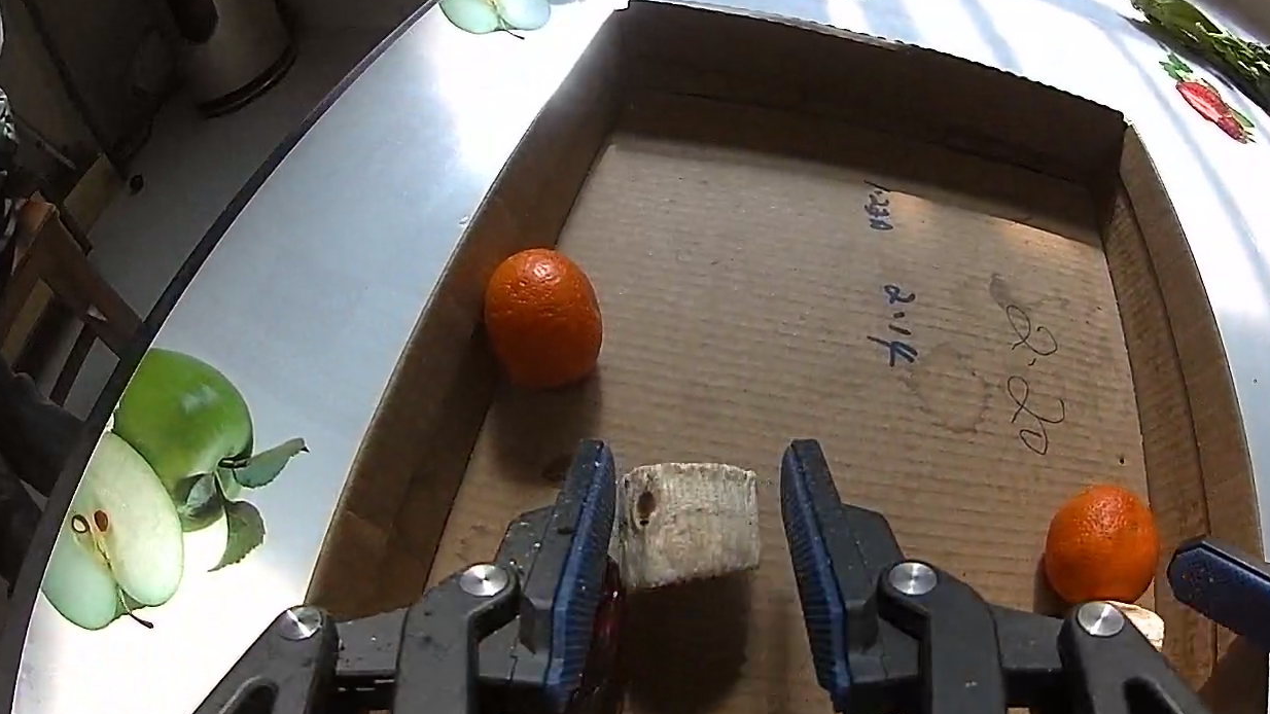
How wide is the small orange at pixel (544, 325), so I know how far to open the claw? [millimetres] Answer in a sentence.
The breadth of the small orange at pixel (544, 325) is about 28 mm.
